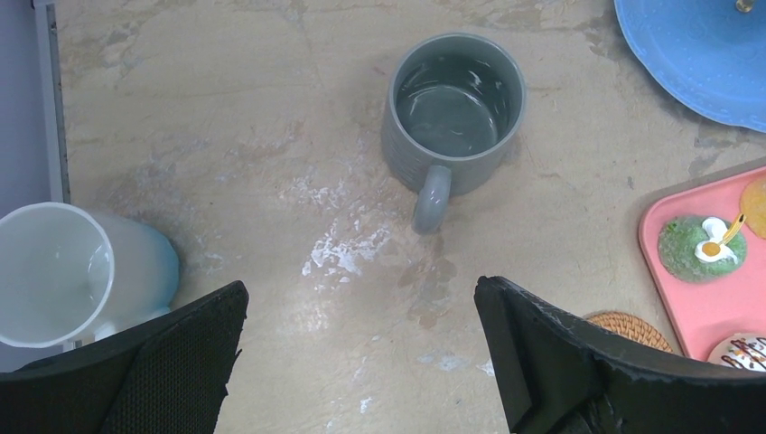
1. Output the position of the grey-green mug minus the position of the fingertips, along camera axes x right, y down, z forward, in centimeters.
6.4, -12.6, 18.0
